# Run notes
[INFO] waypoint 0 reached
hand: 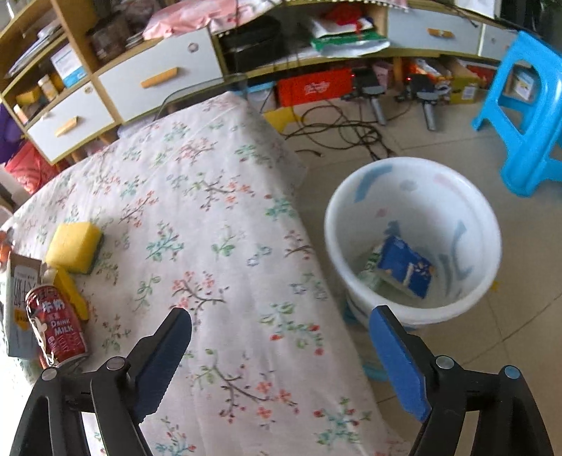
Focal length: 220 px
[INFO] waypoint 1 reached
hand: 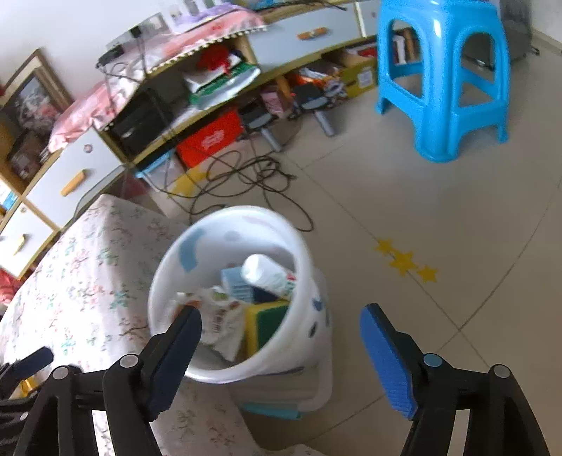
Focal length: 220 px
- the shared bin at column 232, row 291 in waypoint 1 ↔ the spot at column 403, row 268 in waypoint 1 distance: 35.3 cm.
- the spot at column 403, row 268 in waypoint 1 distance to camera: 46.1 cm.
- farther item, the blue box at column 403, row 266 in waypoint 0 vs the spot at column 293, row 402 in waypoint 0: The blue box at column 403, row 266 in waypoint 0.
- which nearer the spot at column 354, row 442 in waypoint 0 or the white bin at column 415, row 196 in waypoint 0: The spot at column 354, row 442 in waypoint 0.
